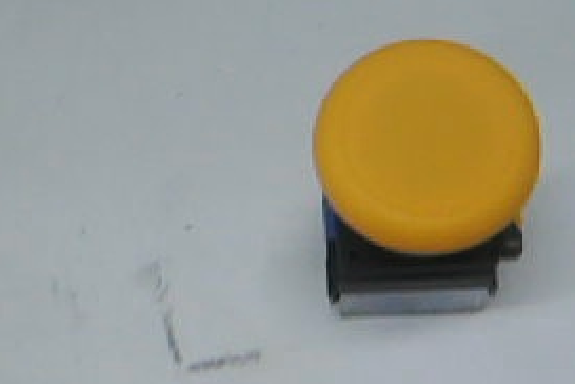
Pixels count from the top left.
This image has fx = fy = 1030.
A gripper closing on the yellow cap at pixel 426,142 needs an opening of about 3.7 centimeters.
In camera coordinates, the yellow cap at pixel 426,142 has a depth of 16.8 centimeters.
